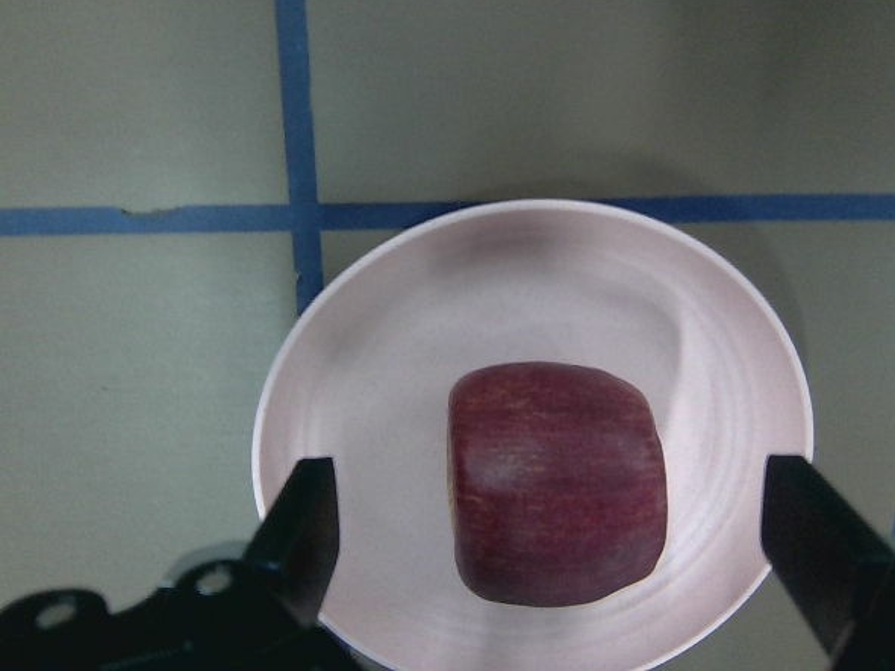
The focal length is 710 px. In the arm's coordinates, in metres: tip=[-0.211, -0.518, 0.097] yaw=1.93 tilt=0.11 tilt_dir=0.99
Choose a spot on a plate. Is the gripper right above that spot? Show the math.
Plate: pixel (583, 284)
Going straight down, the gripper lands at: (524, 369)
Error right in the image ≈ 0.023 m
Error up in the image ≈ 0.017 m
Image right, in the arm's axes = (cos(yaw), sin(yaw)) = (cos(1.93), sin(1.93)) = (-0.352, 0.936)
Image up, in the arm's axes = (-sin(yaw), cos(yaw)) = (-0.936, -0.352)
Move = error right × image right + error up × image up = 0.023 × (-0.352, 0.936) + 0.017 × (-0.936, -0.352) = (-0.024, 0.016) m
Target = tip + move = (-0.211, -0.518) + (-0.024, 0.016) = (-0.235, -0.502) m
Distance to move = √((-0.024)² + 0.016²) = 0.029 m
Lined up (within 0.02 m)? 0.029 ≥ 0.02, so no
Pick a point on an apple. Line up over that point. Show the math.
Apple: pixel (556, 473)
Going straight down, the gripper lands at: (524, 369)
Error right in the image ≈ 0.006 m
Error up in the image ≈ -0.018 m
Image right, in the arm's axes = (cos(yaw), sin(yaw)) = (cos(1.93), sin(1.93)) = (-0.352, 0.936)
Image up, in the arm's axes = (-sin(yaw), cos(yaw)) = (-0.936, -0.352)
Move = error right × image right + error up × image up = 0.006 × (-0.352, 0.936) + (-0.018) × (-0.936, -0.352) = (0.015, 0.012) m
Target = tip + move = (-0.211, -0.518) + (0.015, 0.012) = (-0.196, -0.506) m
Distance to move = √(0.015² + 0.012²) = 0.019 m
Lined up to begin with (within 0.02 m)? 0.019 < 0.02, so yes
